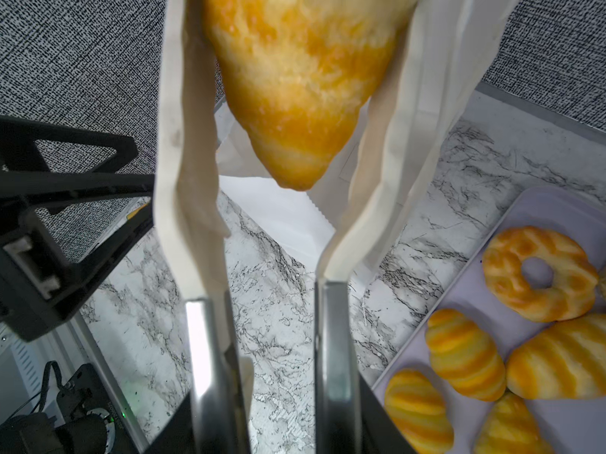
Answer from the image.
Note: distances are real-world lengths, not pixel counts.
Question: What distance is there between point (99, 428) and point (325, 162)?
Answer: 0.487 metres

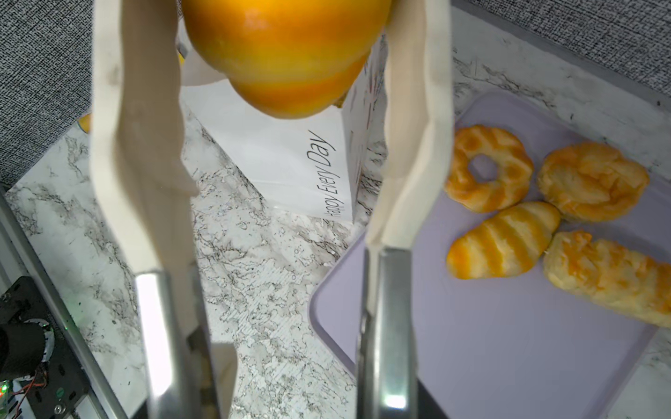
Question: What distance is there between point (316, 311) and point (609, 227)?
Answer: 0.341 metres

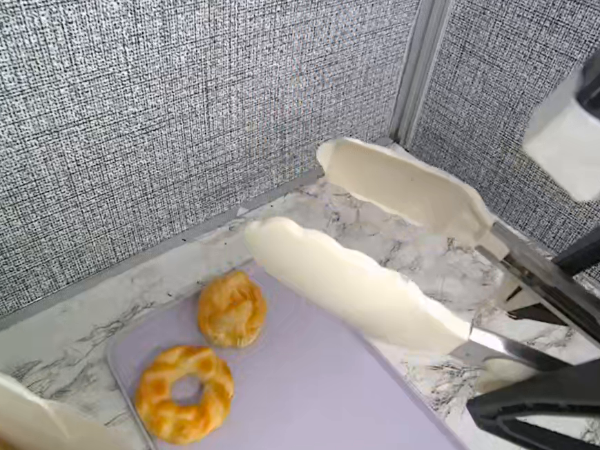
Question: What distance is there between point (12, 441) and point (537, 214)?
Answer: 0.779 metres

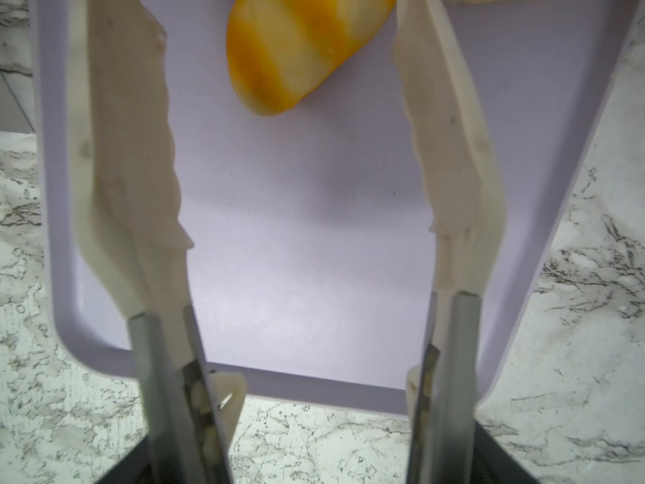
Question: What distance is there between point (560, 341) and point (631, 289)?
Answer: 0.053 metres

